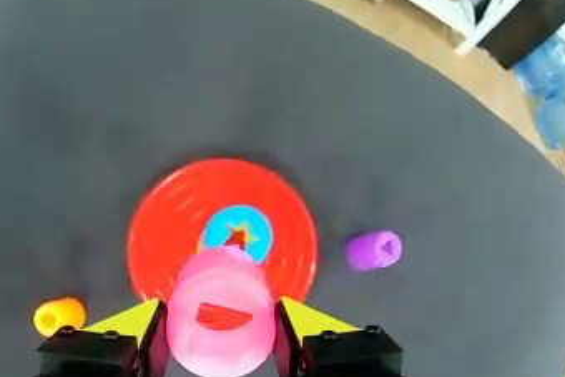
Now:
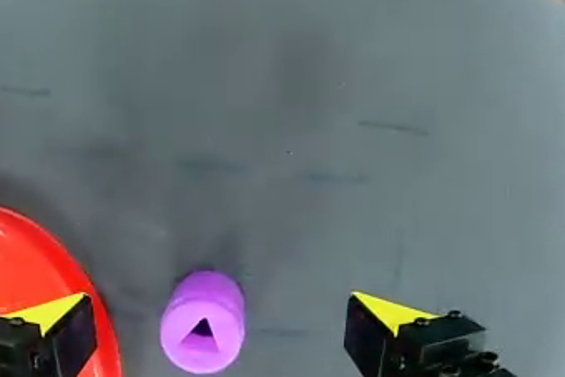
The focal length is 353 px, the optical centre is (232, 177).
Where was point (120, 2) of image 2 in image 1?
[354, 95]
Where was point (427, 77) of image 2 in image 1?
[472, 184]
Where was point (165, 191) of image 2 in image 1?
[363, 195]
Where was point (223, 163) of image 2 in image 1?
[389, 192]
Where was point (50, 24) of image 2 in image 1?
[315, 87]
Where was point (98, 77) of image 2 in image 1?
[341, 130]
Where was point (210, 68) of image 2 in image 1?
[390, 148]
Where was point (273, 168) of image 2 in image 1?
[407, 201]
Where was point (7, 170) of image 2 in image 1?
[281, 153]
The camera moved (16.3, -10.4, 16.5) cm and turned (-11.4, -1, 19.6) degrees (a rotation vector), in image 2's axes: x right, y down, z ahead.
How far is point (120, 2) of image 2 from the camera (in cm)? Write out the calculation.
In image 1: (354, 95)
Lens distortion: too large to triangulate
Estimated depth ≈ 18.8 cm
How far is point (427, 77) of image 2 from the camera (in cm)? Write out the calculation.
In image 1: (472, 184)
Lens distortion: too large to triangulate
Estimated depth ≈ 18.5 cm
